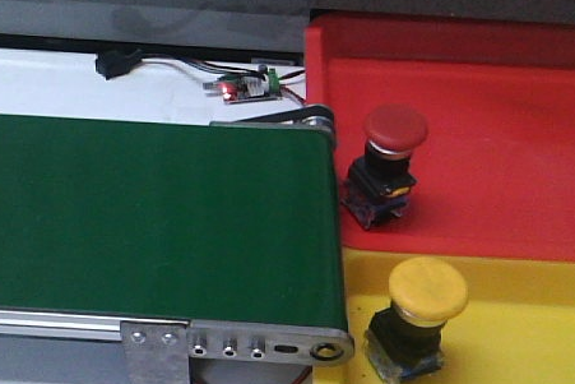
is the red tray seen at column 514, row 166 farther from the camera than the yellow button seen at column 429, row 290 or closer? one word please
Farther.
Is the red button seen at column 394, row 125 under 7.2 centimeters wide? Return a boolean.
True
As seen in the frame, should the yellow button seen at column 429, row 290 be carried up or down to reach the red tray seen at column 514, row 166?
Up.
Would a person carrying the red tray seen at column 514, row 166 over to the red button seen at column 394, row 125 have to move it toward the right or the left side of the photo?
Left.
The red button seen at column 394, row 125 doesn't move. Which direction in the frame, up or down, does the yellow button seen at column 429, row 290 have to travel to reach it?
Up.
